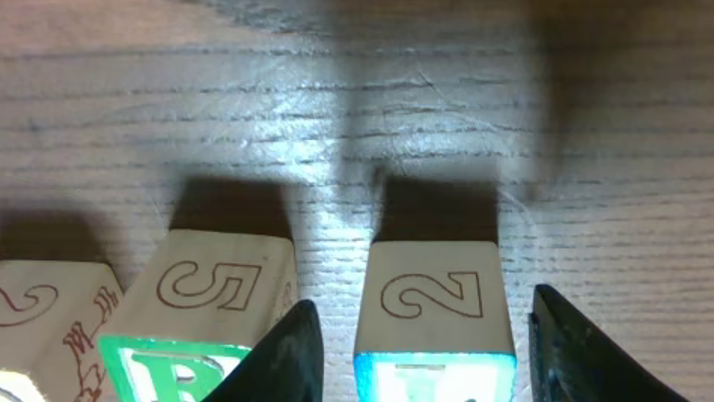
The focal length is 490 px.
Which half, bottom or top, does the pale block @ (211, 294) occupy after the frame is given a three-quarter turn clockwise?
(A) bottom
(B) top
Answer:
A
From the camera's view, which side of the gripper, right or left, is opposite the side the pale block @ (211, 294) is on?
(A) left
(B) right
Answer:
B
